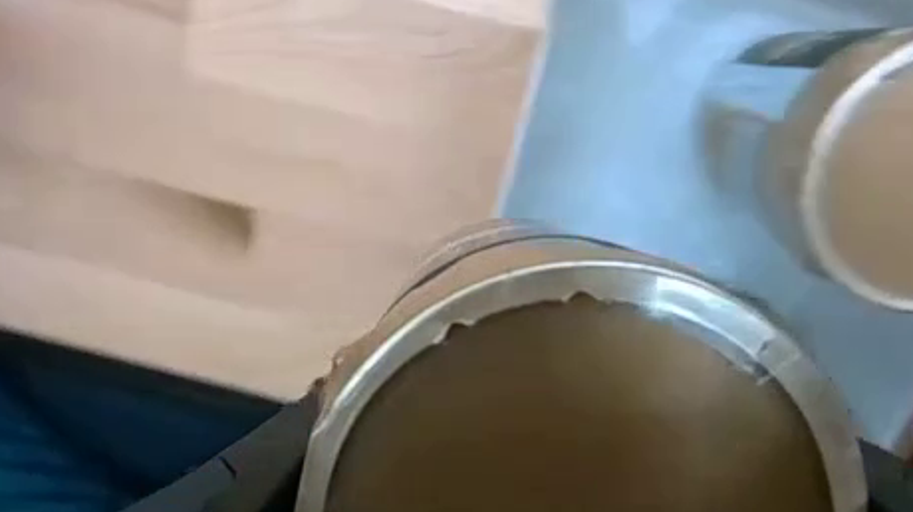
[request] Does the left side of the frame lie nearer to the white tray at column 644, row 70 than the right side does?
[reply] no
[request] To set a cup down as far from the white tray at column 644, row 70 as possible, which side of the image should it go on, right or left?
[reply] left
